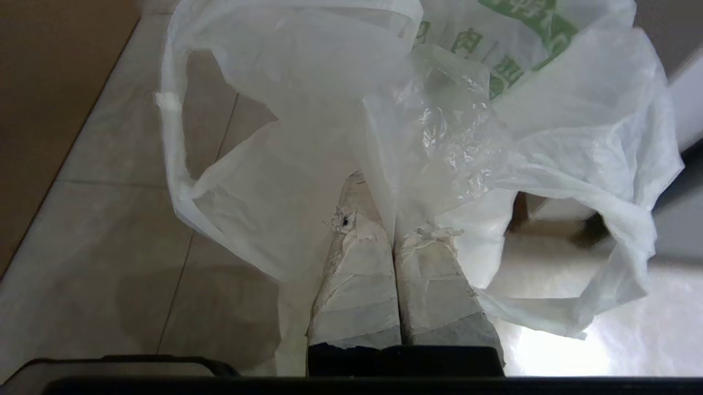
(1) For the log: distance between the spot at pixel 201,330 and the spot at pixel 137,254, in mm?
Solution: Just about 238 mm.
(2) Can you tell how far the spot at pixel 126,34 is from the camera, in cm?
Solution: Somewhere near 107.0 cm.
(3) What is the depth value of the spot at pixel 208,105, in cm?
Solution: 94.9 cm, roughly.
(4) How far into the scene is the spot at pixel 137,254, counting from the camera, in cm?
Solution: Depth: 77.4 cm.
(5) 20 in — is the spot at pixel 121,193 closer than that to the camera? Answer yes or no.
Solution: no
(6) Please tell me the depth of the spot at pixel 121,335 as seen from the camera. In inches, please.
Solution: Looks like 27.5 in.
